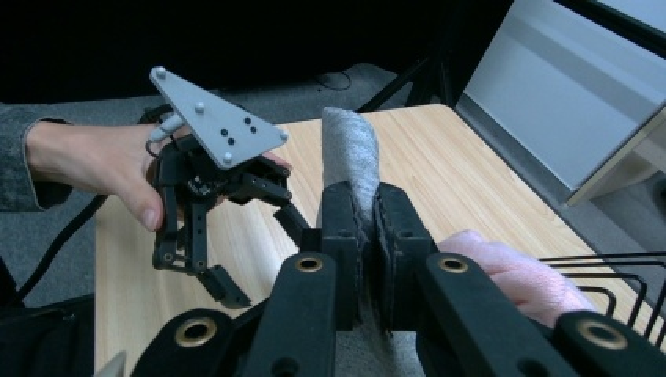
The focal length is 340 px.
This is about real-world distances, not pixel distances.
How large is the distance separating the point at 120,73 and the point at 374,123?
4.070 feet

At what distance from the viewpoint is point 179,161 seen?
24.5 centimetres

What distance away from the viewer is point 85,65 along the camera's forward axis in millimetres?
1272

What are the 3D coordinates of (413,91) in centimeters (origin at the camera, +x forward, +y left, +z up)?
(163.4, -39.5, 46.8)

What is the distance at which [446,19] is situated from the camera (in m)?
1.369

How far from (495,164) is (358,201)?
543 millimetres

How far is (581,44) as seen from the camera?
122.9cm

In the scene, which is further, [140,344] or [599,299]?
[599,299]

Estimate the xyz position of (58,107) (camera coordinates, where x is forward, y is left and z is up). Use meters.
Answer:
(1.332, 1.076, 0.323)

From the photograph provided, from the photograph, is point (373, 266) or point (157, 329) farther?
point (157, 329)

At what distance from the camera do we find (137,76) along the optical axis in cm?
138.5

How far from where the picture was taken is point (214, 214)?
417 millimetres

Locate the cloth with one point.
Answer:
(351, 154)

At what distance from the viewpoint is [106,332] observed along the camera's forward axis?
1.020ft

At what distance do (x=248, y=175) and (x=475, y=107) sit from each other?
1.648 m

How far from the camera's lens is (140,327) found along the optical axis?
0.318 meters

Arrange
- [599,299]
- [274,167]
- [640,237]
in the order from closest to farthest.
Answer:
[274,167]
[599,299]
[640,237]

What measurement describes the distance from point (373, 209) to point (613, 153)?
4.956 ft
